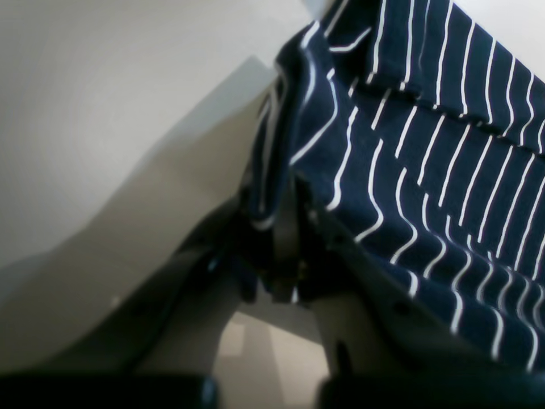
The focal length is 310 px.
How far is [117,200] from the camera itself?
0.490 feet

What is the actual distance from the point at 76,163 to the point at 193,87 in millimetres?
70

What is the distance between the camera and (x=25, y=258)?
13.5cm

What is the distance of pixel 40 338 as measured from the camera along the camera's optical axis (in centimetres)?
13.3

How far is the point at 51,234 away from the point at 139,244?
38mm

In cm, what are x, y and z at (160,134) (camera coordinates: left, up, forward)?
(5.7, 3.6, 16.0)

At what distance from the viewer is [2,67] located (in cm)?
14.0

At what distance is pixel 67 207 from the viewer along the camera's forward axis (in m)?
0.144

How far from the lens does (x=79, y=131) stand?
0.487 feet

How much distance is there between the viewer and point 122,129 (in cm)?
15.5

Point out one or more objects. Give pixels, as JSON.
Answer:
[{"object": "t-shirt", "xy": [444, 170]}]

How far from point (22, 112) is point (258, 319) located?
0.150 metres

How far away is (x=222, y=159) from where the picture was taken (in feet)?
0.547

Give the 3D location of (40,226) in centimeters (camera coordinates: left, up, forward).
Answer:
(10.5, -1.0, 13.9)
